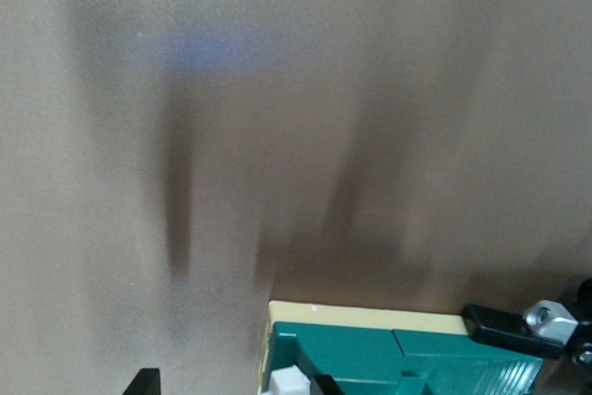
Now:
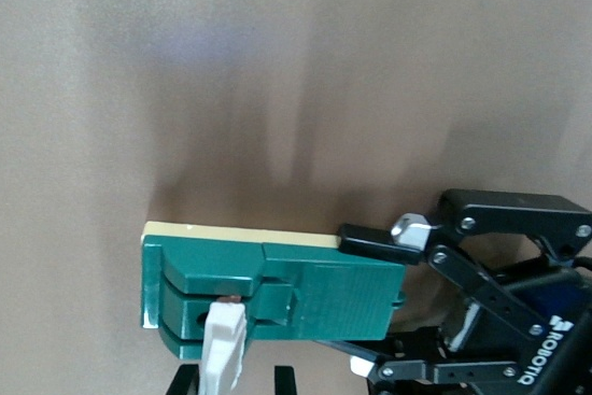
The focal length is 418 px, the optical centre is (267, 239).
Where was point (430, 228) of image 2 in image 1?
[576, 324]
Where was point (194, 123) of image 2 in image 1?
[331, 206]
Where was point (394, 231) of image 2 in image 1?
[530, 320]
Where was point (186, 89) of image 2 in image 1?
[328, 173]
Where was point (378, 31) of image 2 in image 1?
[538, 116]
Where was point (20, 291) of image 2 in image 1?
[133, 361]
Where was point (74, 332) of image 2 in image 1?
out of view
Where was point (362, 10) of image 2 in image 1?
[524, 95]
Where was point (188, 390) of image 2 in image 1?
on the gripper
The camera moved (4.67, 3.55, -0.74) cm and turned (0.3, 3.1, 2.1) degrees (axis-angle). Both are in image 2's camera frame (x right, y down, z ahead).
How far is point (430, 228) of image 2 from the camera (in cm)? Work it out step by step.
In image 1: (576, 324)
Lens distortion: small
Without the rotation = (576, 324) rotated by (-0.3, -3.1, -2.1) degrees = (545, 312)
Disparity in x = 545 - 430 = 115 px
Pixels from centre = 545 - 267 = 278 px
Depth = (focal length * move right - pixels from centre * move ahead) / disparity = (418 * 4.67 - 278 * (-0.74)) / 115 = (1952.06 - (-205.72)) / 115 = 2157.78 / 115 = 18.8 cm
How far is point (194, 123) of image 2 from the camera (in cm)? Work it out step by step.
In image 1: (331, 206)
Lens distortion: small
Without the rotation = (331, 206) rotated by (-0.3, -3.1, -2.1) degrees = (307, 207)
Disparity in x = 307 - 194 = 113 px
Pixels from centre = 307 - 267 = 40 px
Depth = (focal length * move right - pixels from centre * move ahead) / disparity = (418 * 4.67 - 40 * (-0.74)) / 113 = (1952.06 - (-29.6)) / 113 = 1981.66 / 113 = 17.5 cm
